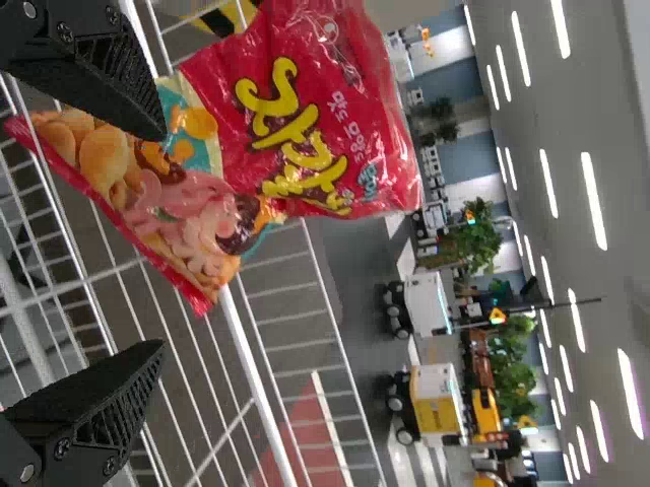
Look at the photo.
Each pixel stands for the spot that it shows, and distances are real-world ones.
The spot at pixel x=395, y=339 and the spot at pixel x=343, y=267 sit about 1.6 m from each other.
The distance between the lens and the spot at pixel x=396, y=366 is 4.7 m.
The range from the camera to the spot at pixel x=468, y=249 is 8.2 m.
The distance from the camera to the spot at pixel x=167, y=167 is 0.2 m.
